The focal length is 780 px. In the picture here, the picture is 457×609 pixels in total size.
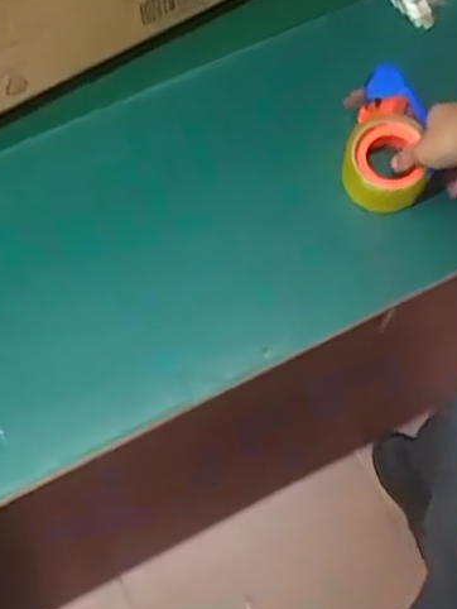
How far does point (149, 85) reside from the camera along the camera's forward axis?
0.904 metres

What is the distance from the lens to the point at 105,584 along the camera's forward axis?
4.450ft

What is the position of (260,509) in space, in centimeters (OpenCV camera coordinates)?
(5.9, 37.0, 139.7)

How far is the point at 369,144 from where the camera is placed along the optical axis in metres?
0.816

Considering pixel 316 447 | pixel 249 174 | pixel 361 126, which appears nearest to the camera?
pixel 361 126

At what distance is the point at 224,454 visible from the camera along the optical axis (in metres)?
1.395

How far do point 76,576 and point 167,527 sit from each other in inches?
6.93

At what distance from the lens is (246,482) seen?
141.2 cm

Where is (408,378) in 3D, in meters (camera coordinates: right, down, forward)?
(0.322, 0.133, 1.388)

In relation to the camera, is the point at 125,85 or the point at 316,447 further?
the point at 316,447

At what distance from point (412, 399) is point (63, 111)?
0.849 m

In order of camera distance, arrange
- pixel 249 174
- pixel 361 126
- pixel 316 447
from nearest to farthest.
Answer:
pixel 361 126
pixel 249 174
pixel 316 447

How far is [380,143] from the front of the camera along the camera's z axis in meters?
0.823

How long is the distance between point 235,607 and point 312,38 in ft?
3.111

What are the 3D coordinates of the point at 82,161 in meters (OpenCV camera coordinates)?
(-0.165, -0.161, 0.898)

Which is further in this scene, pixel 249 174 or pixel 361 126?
pixel 249 174

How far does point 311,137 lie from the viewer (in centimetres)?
100.4

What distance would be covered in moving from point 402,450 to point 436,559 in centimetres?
76.4

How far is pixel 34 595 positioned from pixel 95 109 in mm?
858

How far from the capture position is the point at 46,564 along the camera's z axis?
1.334 m

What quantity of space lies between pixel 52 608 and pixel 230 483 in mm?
372

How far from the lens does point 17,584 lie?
1.320 metres
